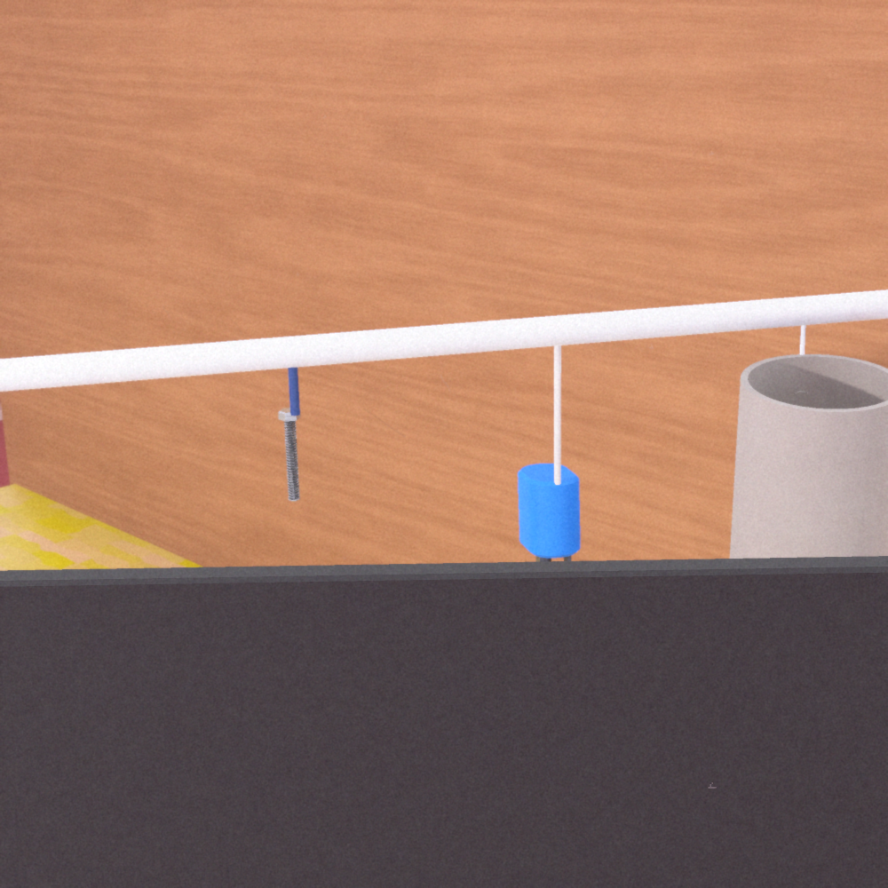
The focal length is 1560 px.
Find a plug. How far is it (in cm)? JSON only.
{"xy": [549, 511], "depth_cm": 66.2}
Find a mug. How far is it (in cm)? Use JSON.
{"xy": [811, 459], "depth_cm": 61.9}
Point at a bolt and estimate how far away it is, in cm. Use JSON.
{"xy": [291, 452], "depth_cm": 63.1}
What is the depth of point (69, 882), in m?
0.37
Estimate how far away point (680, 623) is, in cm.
34.4
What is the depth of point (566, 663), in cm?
34.7
